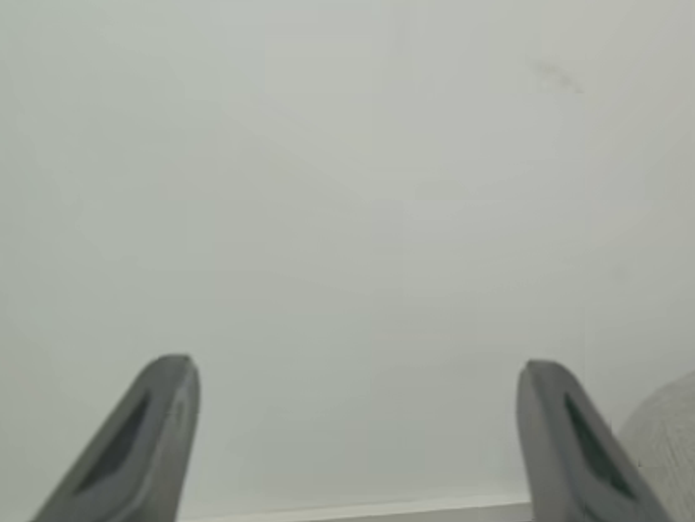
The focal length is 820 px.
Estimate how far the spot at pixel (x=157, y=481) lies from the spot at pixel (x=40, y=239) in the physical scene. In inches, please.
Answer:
Best guess: 23.5in.
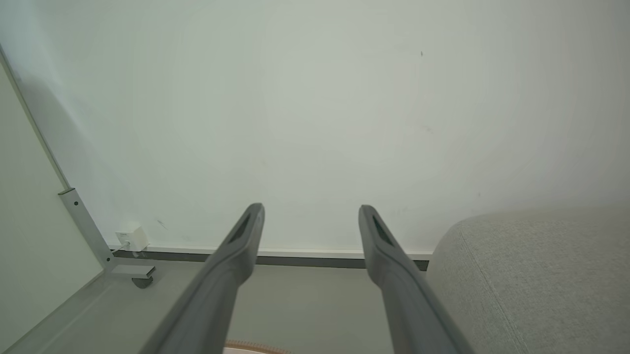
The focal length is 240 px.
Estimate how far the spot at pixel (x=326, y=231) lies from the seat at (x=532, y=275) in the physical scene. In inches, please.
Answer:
Best guess: 21.0in.
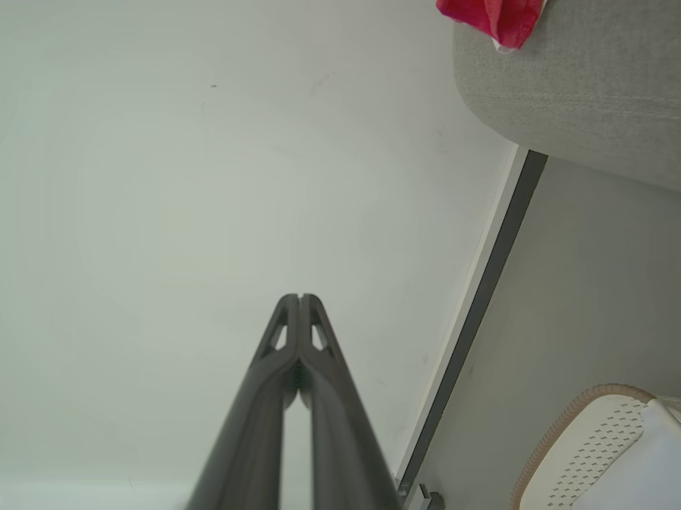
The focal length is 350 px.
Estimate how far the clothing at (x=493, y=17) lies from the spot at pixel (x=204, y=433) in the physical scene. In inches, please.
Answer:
Best guess: 38.3in.
